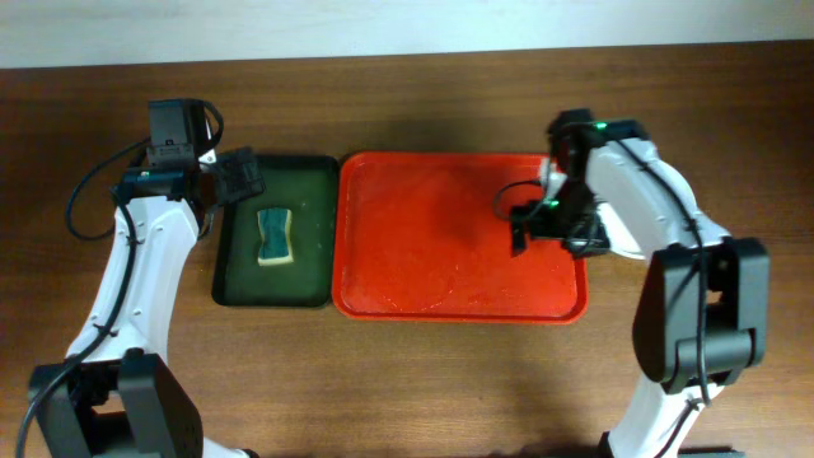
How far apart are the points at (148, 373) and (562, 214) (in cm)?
53.9
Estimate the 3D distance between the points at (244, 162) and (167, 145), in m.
0.16
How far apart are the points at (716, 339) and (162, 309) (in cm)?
47.4
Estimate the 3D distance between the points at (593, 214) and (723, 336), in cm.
28.2
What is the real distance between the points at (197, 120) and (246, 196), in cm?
13.9
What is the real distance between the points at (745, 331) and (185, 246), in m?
0.51
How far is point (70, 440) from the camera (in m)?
0.43
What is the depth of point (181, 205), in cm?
55.0
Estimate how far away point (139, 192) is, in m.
0.56
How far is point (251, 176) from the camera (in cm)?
77.9
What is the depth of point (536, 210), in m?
0.81
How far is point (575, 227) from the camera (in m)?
0.77
